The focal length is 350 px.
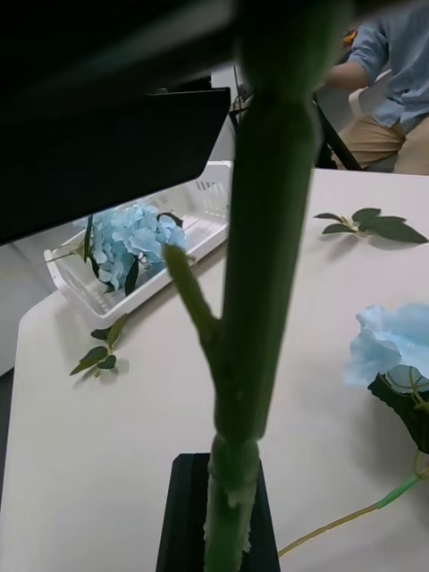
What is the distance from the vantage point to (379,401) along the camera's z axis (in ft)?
0.963

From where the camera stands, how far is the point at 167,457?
34.9 cm

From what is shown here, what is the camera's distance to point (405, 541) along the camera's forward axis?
219 millimetres

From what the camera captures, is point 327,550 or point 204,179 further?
point 204,179

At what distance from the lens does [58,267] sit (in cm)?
61.8

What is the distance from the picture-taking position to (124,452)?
1.241 ft

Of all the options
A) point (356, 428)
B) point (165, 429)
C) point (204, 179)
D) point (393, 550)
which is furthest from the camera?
point (204, 179)

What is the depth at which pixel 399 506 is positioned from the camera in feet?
0.765

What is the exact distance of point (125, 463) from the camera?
1.200ft

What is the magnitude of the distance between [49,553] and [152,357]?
0.766ft

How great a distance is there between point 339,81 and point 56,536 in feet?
5.416

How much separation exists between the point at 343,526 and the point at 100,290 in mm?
607

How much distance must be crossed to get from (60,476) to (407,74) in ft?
4.418

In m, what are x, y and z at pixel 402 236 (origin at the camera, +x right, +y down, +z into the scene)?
(0.242, -0.064, 0.439)

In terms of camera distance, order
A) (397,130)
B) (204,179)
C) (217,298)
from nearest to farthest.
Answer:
(217,298), (204,179), (397,130)

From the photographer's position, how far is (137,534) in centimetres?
30.1

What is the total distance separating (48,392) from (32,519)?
0.202 meters

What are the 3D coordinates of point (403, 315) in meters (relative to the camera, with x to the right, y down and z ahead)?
(0.133, 0.019, 0.241)

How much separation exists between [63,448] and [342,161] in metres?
1.117

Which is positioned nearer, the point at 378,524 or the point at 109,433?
the point at 378,524

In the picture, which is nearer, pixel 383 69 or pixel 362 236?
pixel 362 236

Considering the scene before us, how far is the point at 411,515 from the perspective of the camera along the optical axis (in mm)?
227

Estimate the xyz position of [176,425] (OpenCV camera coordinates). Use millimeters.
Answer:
(-36, 148, 374)
